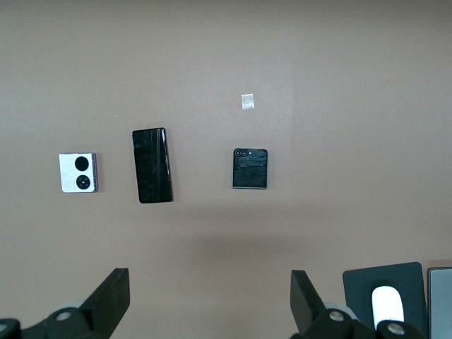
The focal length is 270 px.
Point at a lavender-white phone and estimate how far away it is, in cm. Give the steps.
Position in the image: (78, 172)
Edge pixels: (77, 153), (77, 192)
Size in pixels = 192 - 153 = 39 px
Physical size: about 8.4 cm
Distance from the camera = focal length * physical size / size in pixels = 270 * 8.4 / 39 = 58.2 cm
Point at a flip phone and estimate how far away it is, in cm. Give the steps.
Position in the image: (251, 168)
Edge pixels: (250, 148), (250, 188)
Size in pixels = 188 - 148 = 40 px
Physical size: about 8.3 cm
Distance from the camera = focal length * physical size / size in pixels = 270 * 8.3 / 40 = 56.0 cm
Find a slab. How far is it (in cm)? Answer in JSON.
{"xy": [152, 166], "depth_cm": 57.6}
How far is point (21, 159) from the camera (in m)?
0.606
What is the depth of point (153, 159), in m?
0.575
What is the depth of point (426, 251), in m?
0.561
